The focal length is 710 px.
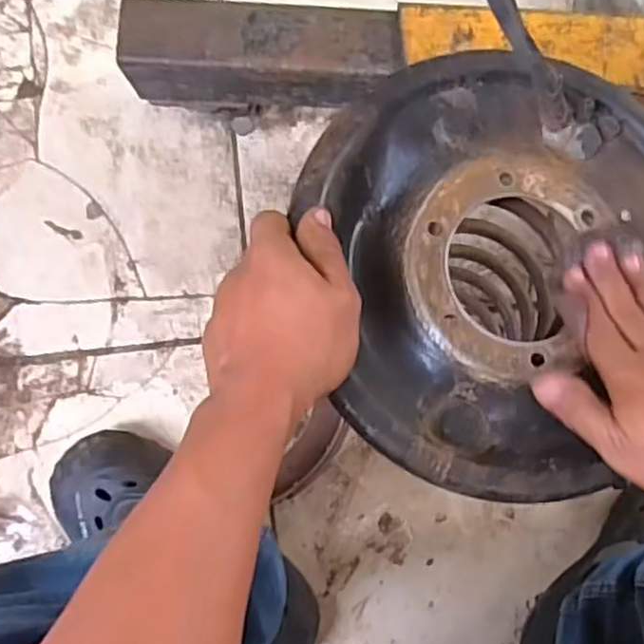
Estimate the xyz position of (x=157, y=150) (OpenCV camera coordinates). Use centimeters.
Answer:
(-15.9, -17.2, 78.5)

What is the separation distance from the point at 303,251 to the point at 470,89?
0.507 feet

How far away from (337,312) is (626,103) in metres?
0.242

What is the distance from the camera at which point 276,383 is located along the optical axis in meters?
0.339

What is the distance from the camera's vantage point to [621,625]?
0.515 metres

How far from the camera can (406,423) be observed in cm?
38.6

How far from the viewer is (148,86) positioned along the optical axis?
666 mm

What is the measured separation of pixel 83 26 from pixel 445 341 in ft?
1.988

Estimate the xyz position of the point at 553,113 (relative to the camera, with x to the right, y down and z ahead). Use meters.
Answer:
(0.139, -0.122, 0.414)

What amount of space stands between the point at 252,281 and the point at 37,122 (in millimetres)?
529

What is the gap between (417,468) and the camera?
1.242 feet

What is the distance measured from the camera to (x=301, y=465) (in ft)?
2.217

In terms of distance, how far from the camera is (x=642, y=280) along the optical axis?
1.336 feet

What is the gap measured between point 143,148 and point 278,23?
0.231m

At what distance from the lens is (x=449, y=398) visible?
40.9 cm

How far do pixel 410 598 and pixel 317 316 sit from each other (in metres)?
0.428

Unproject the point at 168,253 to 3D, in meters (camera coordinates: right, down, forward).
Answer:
(-0.146, -0.066, 0.764)

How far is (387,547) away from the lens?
683mm
